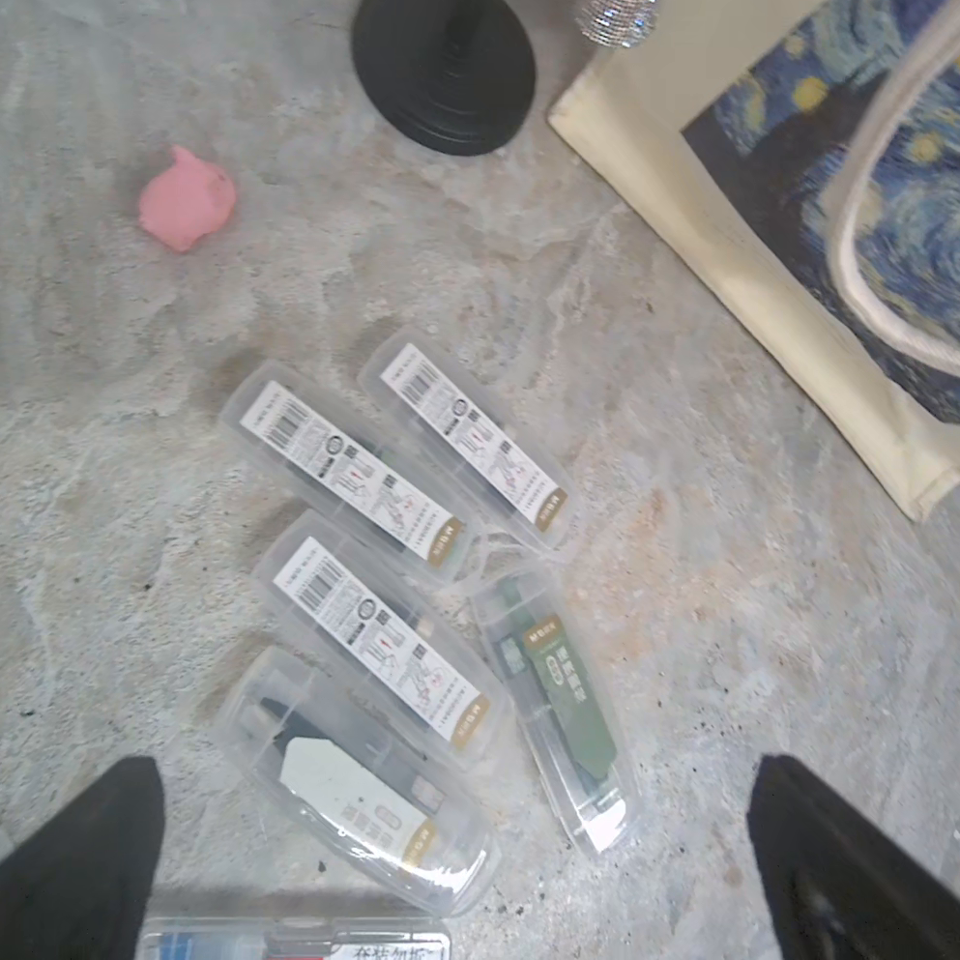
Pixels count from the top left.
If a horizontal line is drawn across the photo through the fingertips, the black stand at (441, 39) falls above it.
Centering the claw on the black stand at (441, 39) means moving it 1.2 cm to the left and 9.8 cm up.
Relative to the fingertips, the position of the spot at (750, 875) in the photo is lower.
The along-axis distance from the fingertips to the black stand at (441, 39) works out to 35.8 cm.
